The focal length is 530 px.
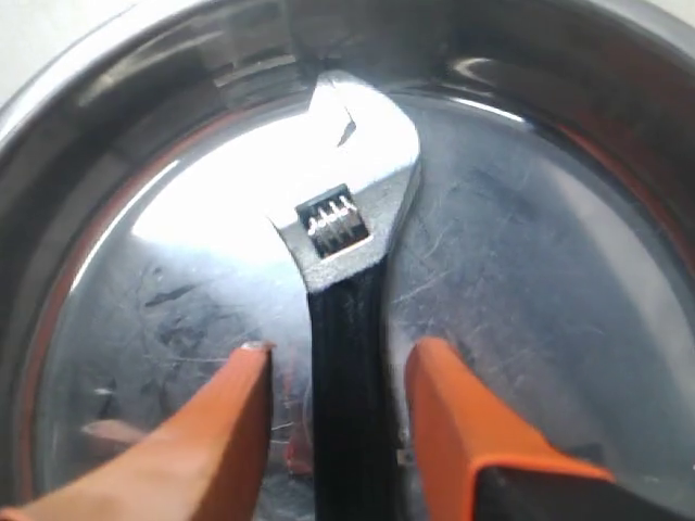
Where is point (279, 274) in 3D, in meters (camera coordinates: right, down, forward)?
(-0.018, 0.010, 0.145)

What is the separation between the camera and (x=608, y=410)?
0.130 meters

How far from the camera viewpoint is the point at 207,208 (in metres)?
0.151

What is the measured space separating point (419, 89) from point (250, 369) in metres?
0.089

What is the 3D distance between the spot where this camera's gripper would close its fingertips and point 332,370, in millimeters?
14

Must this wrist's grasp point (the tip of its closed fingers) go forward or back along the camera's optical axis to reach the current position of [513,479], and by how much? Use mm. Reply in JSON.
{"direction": "back", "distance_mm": 52}

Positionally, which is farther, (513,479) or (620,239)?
(620,239)

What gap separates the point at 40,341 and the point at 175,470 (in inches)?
4.01

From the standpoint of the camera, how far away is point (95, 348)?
0.148 metres

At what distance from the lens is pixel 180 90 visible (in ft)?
0.463

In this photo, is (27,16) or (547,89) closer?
(547,89)

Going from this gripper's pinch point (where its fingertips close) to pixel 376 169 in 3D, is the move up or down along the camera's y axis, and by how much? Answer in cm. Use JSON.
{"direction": "up", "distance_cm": 5.0}

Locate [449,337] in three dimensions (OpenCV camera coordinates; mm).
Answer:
(27, 25, 137)

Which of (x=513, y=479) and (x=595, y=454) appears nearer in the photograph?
(x=513, y=479)

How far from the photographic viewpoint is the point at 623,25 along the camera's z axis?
0.379 feet

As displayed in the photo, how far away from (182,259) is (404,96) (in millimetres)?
76

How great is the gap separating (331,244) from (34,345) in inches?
3.41

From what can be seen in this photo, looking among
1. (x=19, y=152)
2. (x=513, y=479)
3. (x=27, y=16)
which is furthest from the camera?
(x=27, y=16)

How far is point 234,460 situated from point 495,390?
2.95 inches

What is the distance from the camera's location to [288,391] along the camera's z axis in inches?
5.45

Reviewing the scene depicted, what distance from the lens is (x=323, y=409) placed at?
13.3cm

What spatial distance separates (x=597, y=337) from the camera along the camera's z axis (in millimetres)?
133

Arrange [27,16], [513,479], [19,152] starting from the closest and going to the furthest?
[513,479], [19,152], [27,16]

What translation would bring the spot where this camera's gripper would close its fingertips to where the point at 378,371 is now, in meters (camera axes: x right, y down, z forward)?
(0.009, 0.001, 0.013)

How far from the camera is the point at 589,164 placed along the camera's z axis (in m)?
0.140

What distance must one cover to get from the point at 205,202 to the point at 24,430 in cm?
7.8

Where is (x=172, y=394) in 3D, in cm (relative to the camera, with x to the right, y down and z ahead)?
(-4.6, 4.2, 14.3)
